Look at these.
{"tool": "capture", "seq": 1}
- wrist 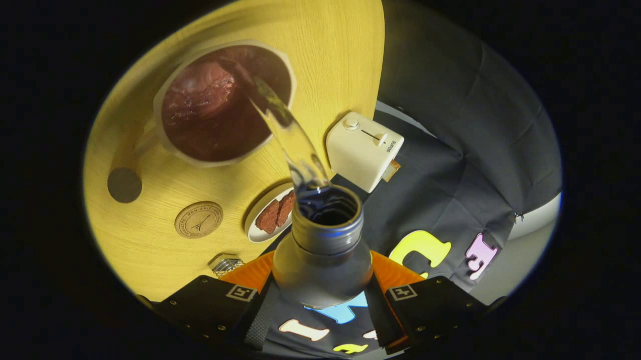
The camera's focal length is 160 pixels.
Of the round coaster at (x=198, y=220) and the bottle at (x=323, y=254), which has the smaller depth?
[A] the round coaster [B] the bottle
B
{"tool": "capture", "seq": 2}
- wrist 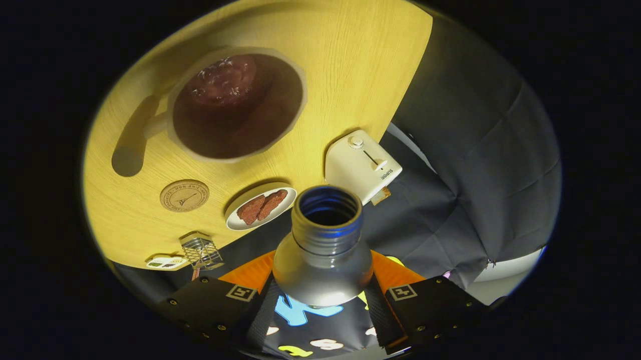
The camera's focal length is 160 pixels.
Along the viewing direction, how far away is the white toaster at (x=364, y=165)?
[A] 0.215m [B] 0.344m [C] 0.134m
B
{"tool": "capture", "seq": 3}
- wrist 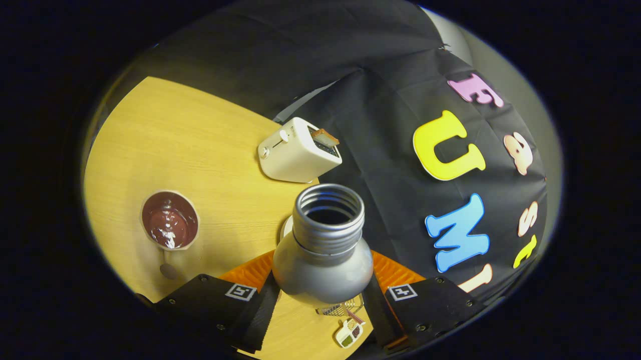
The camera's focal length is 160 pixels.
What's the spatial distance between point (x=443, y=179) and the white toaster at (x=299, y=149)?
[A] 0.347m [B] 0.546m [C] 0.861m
B
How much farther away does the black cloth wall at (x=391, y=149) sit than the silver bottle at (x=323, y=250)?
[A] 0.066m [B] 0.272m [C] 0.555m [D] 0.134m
C
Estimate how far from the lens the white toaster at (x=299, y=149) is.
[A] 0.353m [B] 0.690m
A
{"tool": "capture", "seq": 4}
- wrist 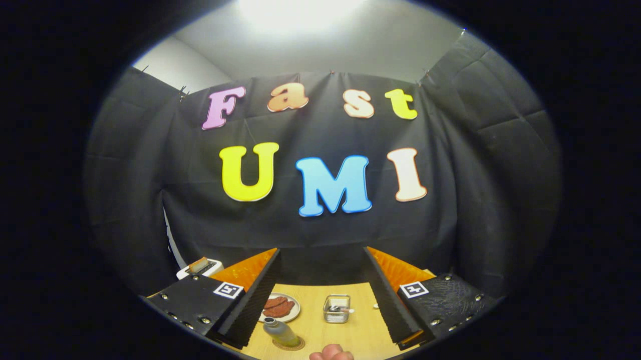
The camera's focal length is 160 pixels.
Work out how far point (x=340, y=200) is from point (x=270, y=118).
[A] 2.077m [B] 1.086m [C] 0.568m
C
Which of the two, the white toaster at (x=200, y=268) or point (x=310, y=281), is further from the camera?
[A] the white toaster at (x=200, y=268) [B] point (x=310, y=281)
B
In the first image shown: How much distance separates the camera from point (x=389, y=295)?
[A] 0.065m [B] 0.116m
A
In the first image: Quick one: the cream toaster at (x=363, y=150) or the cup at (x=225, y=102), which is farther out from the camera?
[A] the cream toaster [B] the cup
A
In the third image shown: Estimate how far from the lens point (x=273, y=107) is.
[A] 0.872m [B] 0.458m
A
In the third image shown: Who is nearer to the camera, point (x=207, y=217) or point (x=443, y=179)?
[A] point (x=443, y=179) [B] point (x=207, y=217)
B
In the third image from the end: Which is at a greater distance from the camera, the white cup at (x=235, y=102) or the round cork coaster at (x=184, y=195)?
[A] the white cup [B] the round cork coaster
B
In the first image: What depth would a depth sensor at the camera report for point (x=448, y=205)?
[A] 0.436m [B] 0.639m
B
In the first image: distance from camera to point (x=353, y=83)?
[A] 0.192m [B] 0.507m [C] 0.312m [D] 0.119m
C
